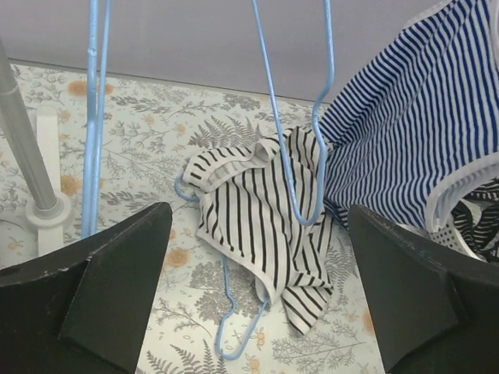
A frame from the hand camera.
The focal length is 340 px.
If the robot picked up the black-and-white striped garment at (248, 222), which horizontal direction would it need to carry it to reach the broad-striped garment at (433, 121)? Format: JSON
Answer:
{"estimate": "right"}
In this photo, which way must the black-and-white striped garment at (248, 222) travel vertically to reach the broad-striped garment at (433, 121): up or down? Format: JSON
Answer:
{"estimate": "up"}
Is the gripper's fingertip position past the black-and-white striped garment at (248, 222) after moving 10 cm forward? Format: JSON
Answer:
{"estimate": false}
